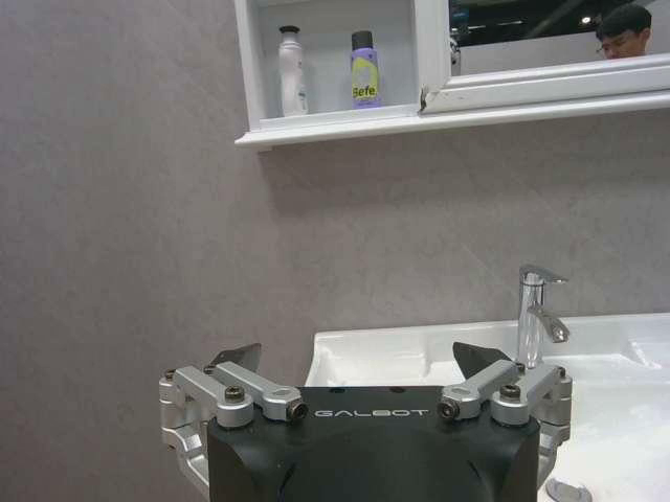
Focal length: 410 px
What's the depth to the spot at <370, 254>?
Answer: ~77.6 centimeters
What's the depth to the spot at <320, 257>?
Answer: ~78.4 centimeters
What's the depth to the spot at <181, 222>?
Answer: ~78.9 centimeters
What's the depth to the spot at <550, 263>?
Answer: ~75.5 centimeters
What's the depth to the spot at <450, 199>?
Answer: ~74.6 centimeters
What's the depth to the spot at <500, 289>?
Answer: ~77.2 centimeters
